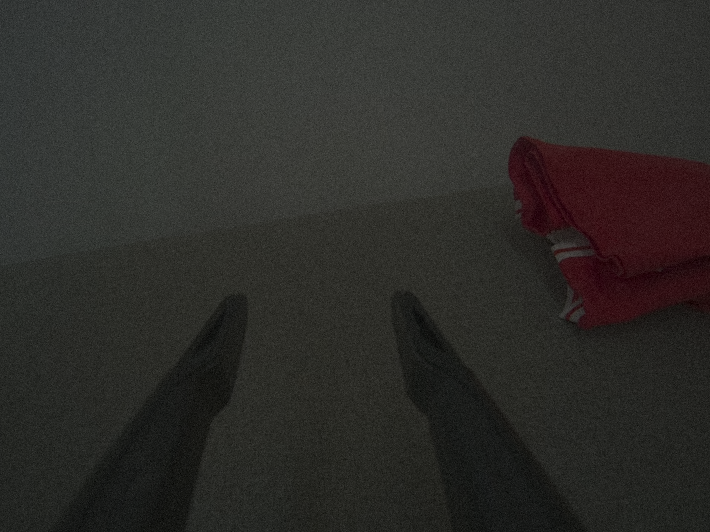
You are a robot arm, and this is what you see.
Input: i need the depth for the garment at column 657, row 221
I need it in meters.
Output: 0.232 metres
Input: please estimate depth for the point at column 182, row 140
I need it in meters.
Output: 0.584 metres
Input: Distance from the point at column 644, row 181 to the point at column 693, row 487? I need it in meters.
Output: 0.196 metres
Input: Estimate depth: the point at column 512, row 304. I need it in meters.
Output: 0.257 metres
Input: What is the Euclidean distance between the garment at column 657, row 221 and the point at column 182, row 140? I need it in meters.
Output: 0.607 metres
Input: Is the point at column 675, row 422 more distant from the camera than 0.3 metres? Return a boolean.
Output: false
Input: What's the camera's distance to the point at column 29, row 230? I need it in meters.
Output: 0.633 metres
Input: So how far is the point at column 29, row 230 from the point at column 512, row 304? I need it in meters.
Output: 0.809 metres
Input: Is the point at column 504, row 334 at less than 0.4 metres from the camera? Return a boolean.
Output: true
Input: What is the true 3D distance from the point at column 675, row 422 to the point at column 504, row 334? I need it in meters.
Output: 0.091 metres
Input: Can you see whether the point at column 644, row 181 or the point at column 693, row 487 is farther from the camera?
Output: the point at column 644, row 181
